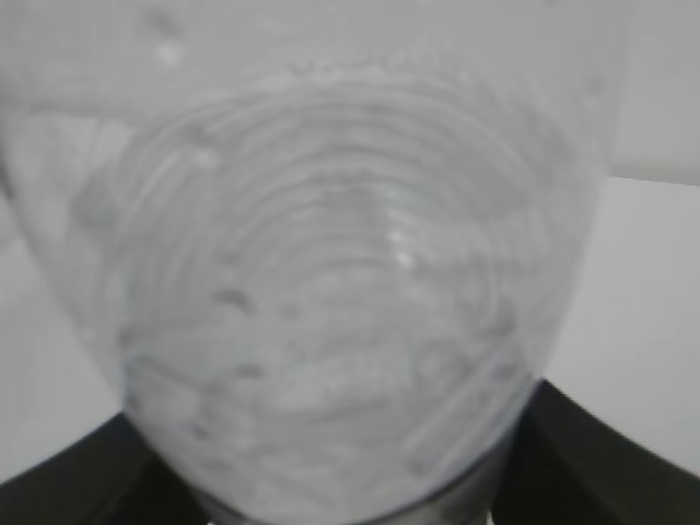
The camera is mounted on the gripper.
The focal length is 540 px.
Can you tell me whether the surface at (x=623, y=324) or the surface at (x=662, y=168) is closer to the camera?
surface at (x=623, y=324)
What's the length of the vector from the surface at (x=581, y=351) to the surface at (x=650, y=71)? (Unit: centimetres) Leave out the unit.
19.9
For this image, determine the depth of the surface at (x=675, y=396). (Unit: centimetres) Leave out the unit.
24.9
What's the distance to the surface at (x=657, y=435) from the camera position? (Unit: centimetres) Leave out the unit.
23.5
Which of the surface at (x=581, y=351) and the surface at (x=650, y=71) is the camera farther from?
surface at (x=650, y=71)
